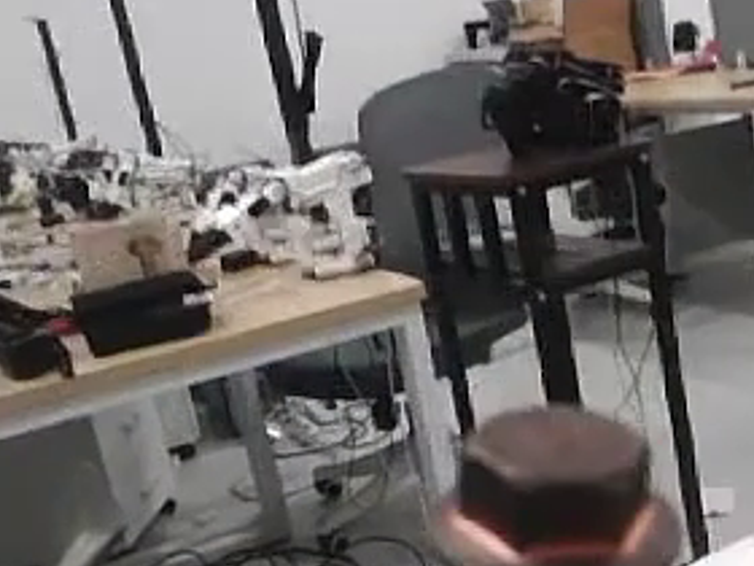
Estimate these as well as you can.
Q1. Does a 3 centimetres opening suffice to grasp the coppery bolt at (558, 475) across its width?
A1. yes

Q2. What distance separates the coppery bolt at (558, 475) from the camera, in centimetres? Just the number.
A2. 9.7

